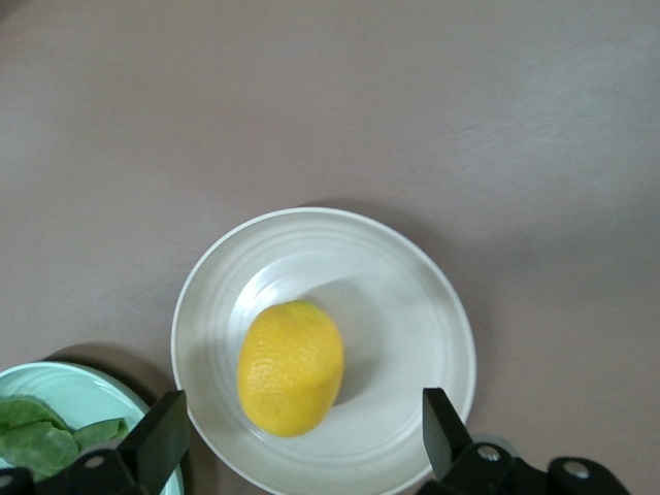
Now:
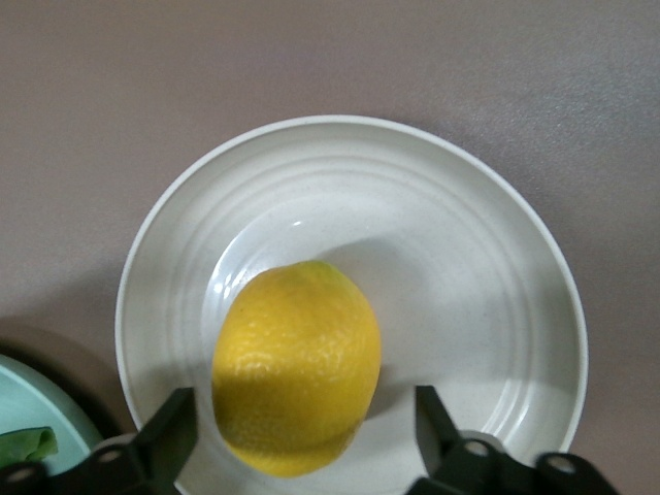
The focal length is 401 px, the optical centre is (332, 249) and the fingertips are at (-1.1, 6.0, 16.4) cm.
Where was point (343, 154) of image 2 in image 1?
[317, 227]
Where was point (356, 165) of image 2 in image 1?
[325, 233]
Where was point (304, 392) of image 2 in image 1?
[291, 382]
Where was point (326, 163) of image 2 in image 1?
[306, 232]
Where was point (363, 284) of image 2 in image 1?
[333, 308]
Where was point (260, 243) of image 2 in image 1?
[265, 284]
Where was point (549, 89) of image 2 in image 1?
[448, 179]
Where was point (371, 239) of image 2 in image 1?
[339, 280]
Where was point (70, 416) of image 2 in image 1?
[141, 408]
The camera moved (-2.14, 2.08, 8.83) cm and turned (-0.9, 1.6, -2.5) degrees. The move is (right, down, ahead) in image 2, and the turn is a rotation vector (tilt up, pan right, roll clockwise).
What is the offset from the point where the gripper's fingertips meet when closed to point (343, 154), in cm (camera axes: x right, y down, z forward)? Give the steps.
Match in image 1: (317, 227)
Lens distortion: small
Corrected for the turn = (317, 227) rotated by (0.9, -1.6, 2.5) degrees = (307, 220)
Disparity in y = 220 - 154 = 66 px
Pixels from centre = 220 - 249 = -29 px
Depth = (focal length * move down - pixels from centre * move ahead) / disparity = (401 * 2.08 - (-29) * 8.83) / 66 = (834.08 - (-256.07)) / 66 = 1090.15 / 66 = 16.5 cm
Right of the camera = (x - centre x) * depth / focal length = (343 - 332) * 16.5 / 401 = 0.5 cm
Down from the camera = (y - centre y) * depth / focal length = (154 - 249) * 16.5 / 401 = -3.9 cm
Offset = (right, down, depth) - fingertips = (0.5, -3.9, 16.5) - (-1.1, 6.0, 16.4) = (1.6, -9.9, 0.1) cm
If I closed now, would that point be between the fingertips? no
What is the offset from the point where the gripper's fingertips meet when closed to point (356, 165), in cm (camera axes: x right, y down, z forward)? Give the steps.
Match in image 1: (325, 233)
Lens distortion: small
Corrected for the turn = (325, 233) rotated by (0.9, -1.6, 2.5) degrees = (315, 226)
Disparity in y = 226 - 165 = 61 px
Pixels from centre = 226 - 249 = -23 px
Depth = (focal length * move down - pixels from centre * move ahead) / disparity = (401 * 2.08 - (-23) * 8.83) / 61 = (834.08 - (-203.09)) / 61 = 1037.17 / 61 = 17.0 cm
Right of the camera = (x - centre x) * depth / focal length = (356 - 332) * 17.0 / 401 = 1.0 cm
Down from the camera = (y - centre y) * depth / focal length = (165 - 249) * 17.0 / 401 = -3.6 cm
Offset = (right, down, depth) - fingertips = (1.0, -3.6, 17.0) - (-1.1, 6.0, 16.4) = (2.1, -9.6, 0.6) cm
If I closed now, would that point be between the fingertips? no
